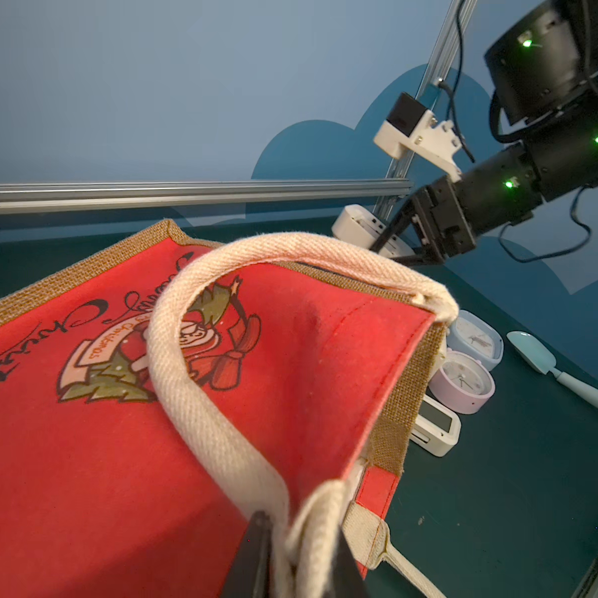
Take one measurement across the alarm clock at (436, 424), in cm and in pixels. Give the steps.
Real size ≈ 5.3 cm
Opposite edges: (422, 447), (447, 408)
Size in the image = √((447 − 422)² + (447 − 408)²) = 46 px
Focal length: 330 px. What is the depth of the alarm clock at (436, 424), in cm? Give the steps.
Distance = focal length × real size ÷ size in the image = 330 × 5.3 ÷ 46 = 38.0 cm
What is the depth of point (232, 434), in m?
0.11
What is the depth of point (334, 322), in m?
0.12
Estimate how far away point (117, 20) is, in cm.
40.9
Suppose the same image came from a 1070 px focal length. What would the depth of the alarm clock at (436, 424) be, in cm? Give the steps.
Distance = focal length × real size ÷ size in the image = 1070 × 5.3 ÷ 46 = 123.3 cm
